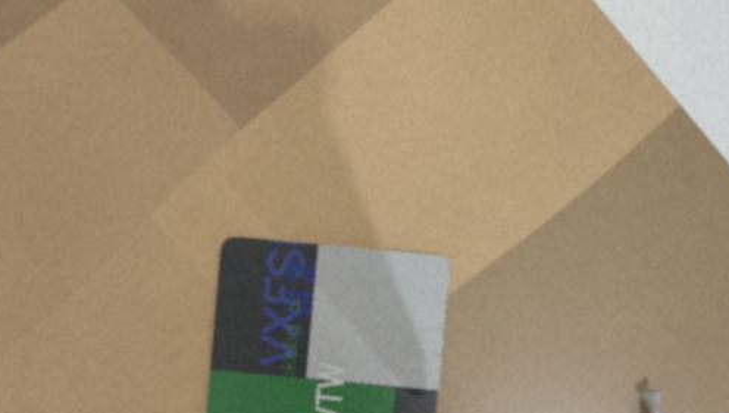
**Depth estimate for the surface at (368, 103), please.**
198 millimeters

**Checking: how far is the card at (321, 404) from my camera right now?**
199 millimeters

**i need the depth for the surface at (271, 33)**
196 millimeters

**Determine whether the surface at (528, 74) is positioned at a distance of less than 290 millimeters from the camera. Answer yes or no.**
yes

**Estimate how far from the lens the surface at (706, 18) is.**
203 millimeters

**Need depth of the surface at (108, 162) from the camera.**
195 millimeters

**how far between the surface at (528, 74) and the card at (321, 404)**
91 millimeters

